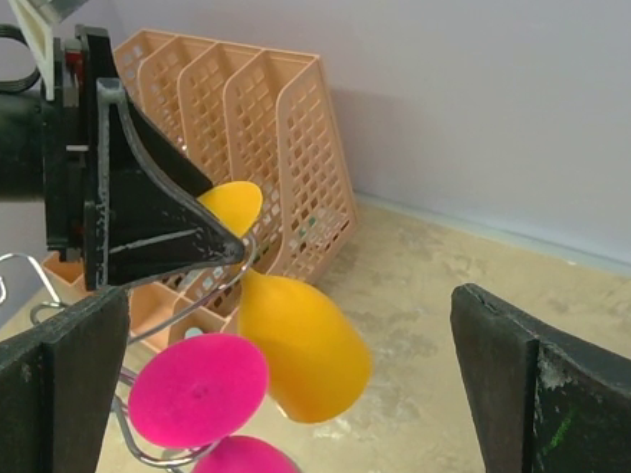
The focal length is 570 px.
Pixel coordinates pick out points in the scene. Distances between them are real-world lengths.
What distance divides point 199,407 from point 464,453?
380mm

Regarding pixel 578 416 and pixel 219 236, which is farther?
pixel 219 236

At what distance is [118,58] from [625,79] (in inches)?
24.59

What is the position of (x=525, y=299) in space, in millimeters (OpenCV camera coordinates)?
(249, 75, 681)

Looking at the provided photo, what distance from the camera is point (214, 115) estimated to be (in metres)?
0.750

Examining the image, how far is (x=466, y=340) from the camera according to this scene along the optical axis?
0.139 metres

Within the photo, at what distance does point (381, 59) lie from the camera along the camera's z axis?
2.280 feet

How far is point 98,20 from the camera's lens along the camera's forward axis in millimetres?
886

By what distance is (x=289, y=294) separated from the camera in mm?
393

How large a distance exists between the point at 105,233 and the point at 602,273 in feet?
2.010

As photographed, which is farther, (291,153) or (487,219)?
(487,219)

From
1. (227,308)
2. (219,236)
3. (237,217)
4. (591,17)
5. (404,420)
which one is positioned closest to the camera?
(219,236)

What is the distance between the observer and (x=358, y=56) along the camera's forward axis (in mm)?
711

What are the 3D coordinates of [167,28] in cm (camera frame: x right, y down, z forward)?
(-23.4, -32.8, 87.6)

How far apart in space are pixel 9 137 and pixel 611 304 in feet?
2.083

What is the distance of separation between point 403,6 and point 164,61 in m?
0.328

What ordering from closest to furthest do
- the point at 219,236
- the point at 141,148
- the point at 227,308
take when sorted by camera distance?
the point at 141,148, the point at 219,236, the point at 227,308

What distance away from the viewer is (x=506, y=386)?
113mm

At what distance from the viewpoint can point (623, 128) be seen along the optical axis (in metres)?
0.586

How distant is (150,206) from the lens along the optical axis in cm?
27.0

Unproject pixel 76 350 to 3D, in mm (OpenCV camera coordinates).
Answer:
(-49, 23, 113)

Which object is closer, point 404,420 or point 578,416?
point 578,416

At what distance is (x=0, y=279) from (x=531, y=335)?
0.874 meters
